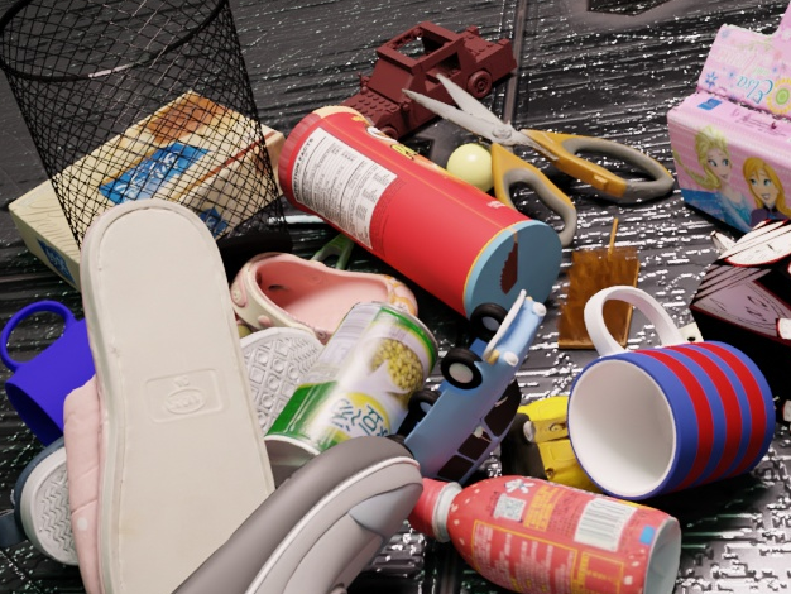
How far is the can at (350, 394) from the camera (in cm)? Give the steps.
Endpoints: (396, 308), (275, 486)
Physical size ≈ 13.2 cm
Apparent size = √((396 − 275)² + (486 − 308)²) = 215 px
Focal length ≈ 1160 px
Depth = focal length × physical size / apparent size = 1160 × 13.2 / 215 = 71.2 cm
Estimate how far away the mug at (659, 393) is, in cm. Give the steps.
Endpoints: (633, 286), (633, 501)
Physical size ≈ 11.4 cm
Apparent size = 501 − 286 = 215 px
Depth = focal length × physical size / apparent size = 1160 × 11.4 / 215 = 61.5 cm
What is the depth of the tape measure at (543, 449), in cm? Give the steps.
Endpoints: (519, 407), (598, 492)
Physical size ≈ 6.6 cm
Apparent size = √((598 − 519)² + (492 − 407)²) = 116 px
Depth = focal length × physical size / apparent size = 1160 × 6.6 / 116 = 66.0 cm
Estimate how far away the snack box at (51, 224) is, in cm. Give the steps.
Endpoints: (45, 266), (271, 128)
Physical size ≈ 22.8 cm
Apparent size = √((271 − 45)² + (266 − 128)²) = 265 px
Depth = focal length × physical size / apparent size = 1160 × 22.8 / 265 = 99.8 cm
